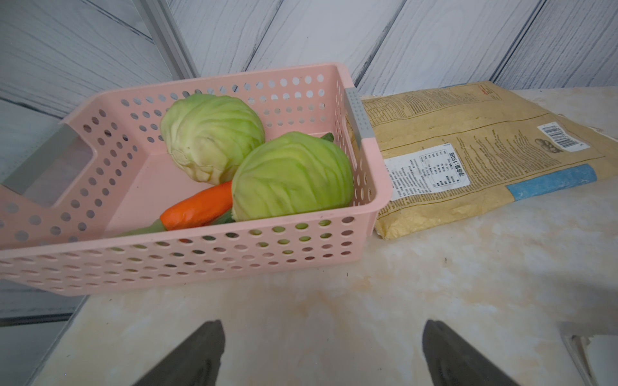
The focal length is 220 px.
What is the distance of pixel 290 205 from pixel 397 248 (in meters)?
0.111

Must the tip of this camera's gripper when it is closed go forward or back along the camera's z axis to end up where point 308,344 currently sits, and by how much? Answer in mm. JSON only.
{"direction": "forward", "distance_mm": 57}

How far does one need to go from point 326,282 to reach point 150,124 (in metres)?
0.279

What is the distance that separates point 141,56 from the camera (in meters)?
0.302

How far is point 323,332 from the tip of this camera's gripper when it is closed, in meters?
0.072

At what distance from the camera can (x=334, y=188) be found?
140 millimetres

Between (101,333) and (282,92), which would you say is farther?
(282,92)

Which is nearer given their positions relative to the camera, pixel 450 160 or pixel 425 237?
pixel 425 237

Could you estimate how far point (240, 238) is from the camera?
13.3 centimetres

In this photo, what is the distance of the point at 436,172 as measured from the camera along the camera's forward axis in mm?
219

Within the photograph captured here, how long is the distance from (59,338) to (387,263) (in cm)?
26.3

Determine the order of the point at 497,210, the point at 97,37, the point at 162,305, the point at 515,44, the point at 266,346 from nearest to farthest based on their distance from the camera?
the point at 266,346 < the point at 162,305 < the point at 497,210 < the point at 97,37 < the point at 515,44

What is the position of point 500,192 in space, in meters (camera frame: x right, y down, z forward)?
(0.173, -0.007, 0.201)

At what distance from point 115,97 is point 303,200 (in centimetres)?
27.4

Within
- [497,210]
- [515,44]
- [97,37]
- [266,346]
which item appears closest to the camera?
[266,346]

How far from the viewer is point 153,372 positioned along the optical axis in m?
0.062

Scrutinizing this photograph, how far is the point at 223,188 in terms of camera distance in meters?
0.205

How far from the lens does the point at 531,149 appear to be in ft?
0.740

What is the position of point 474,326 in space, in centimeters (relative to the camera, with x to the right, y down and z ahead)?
(11.2, 8.2, 15.1)

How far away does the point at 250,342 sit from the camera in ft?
0.508

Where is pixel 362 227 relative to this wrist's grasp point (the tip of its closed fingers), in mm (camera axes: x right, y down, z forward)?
(31, -34, 40)

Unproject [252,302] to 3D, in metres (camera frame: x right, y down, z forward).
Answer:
(-0.049, 0.076, 0.172)

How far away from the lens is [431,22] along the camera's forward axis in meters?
0.299

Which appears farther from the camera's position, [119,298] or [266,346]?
[119,298]

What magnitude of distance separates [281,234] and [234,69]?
33.1 centimetres

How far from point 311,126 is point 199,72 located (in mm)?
230

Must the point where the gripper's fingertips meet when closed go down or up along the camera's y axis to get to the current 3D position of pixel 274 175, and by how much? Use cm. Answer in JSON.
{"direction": "up", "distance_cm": 6.5}
